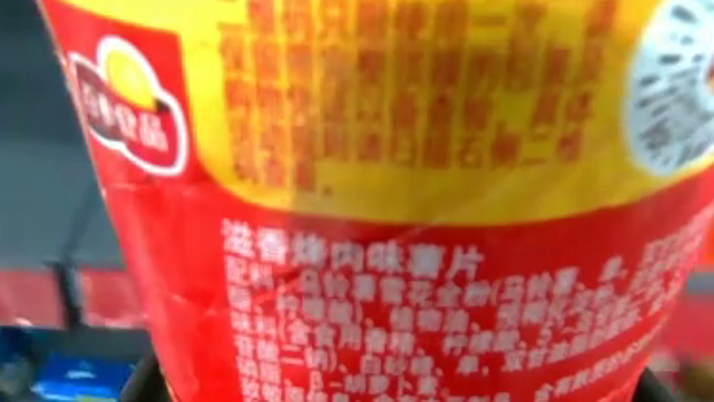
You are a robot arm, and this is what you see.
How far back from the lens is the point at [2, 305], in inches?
Somewhere near 16.5in.
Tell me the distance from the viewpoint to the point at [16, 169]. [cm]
The point at [16, 169] sits about 47.4cm away.
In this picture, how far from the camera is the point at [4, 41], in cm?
That's 60.1cm.
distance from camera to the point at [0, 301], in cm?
Around 41.8cm.
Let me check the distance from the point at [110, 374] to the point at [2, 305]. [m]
Best guess: 0.270m.
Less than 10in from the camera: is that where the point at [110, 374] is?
No.
